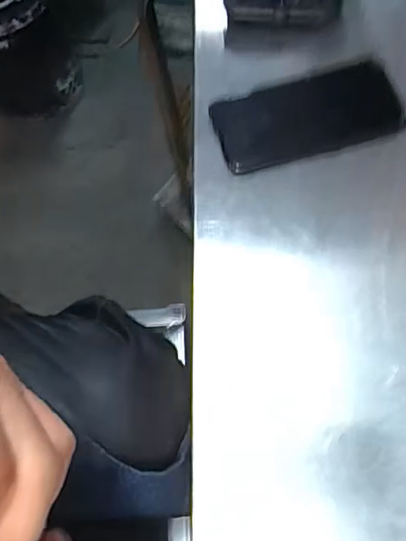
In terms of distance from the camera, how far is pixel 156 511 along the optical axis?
30.5 centimetres

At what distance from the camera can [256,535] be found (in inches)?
13.16

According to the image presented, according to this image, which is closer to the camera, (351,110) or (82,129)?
(351,110)

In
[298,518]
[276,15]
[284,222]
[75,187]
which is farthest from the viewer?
[75,187]

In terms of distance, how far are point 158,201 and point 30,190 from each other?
373 millimetres

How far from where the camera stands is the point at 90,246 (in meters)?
1.25

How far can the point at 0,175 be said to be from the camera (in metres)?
1.32

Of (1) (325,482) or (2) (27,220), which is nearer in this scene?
(1) (325,482)

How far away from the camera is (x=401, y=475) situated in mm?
327

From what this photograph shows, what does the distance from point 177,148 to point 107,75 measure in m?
0.36

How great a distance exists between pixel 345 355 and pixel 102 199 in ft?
3.30

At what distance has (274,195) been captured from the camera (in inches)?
15.70

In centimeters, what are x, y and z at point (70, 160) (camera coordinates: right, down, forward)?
(-35.6, -29.7, 130.8)

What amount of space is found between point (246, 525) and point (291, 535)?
0.102 ft

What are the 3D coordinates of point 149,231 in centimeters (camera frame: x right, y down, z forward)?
(-13.4, -9.8, 121.1)

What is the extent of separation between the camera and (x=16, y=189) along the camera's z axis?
4.299 ft

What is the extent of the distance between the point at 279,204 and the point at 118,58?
1.16m

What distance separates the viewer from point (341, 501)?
0.33 m

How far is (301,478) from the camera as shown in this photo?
34.4cm

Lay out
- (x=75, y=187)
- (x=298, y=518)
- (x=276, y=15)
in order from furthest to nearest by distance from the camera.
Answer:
(x=75, y=187), (x=276, y=15), (x=298, y=518)

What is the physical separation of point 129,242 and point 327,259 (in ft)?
2.94

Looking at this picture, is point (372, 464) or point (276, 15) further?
point (276, 15)

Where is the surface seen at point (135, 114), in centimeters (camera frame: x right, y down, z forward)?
(-17.7, -41.4, 127.3)
